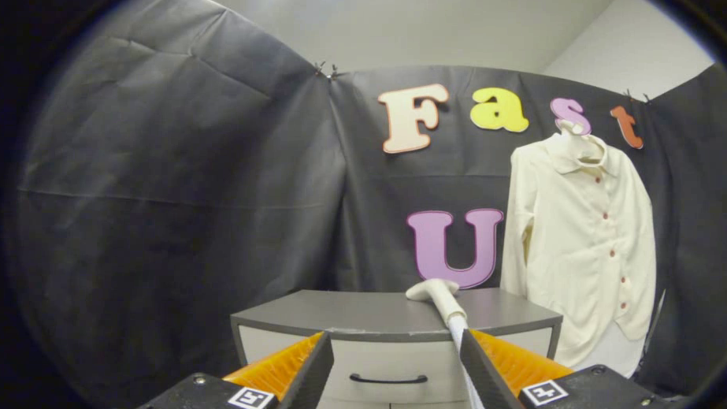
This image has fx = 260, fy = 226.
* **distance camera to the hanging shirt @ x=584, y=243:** 40 cm
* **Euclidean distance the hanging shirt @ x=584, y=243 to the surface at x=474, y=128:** 65 cm
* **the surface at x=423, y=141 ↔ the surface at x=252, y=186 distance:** 61 cm
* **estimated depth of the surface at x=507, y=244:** 52 cm
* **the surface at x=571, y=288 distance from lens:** 37 cm
